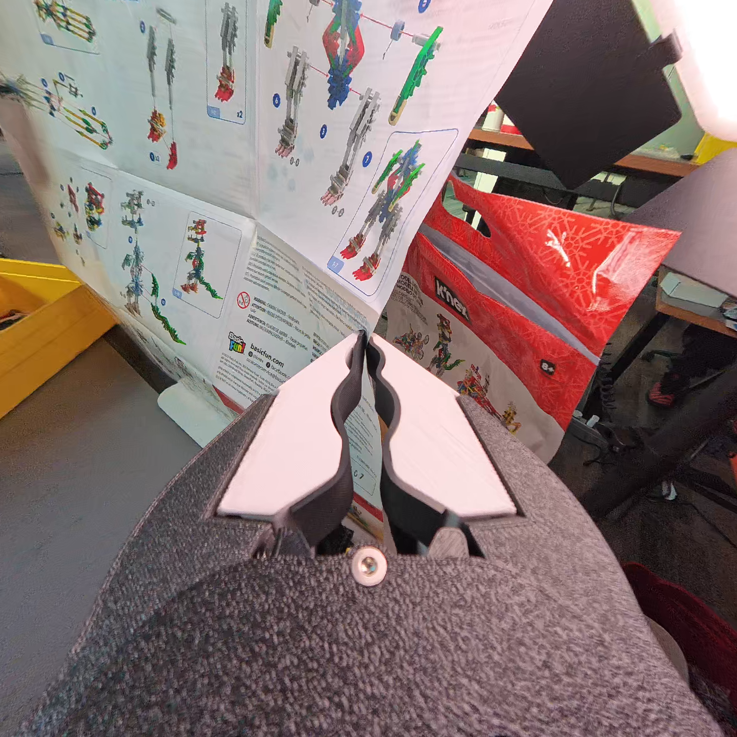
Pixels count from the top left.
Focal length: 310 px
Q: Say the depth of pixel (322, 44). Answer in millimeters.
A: Its depth is about 119 mm.
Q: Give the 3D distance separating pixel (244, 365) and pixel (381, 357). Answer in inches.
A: They're about 5.2 in apart.
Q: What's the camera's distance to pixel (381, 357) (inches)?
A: It's about 4.6 in away.
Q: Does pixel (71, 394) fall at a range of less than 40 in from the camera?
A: Yes.
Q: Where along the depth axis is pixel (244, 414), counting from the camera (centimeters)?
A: About 8.9 cm from the camera.
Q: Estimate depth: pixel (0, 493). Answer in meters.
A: Around 0.342 m.
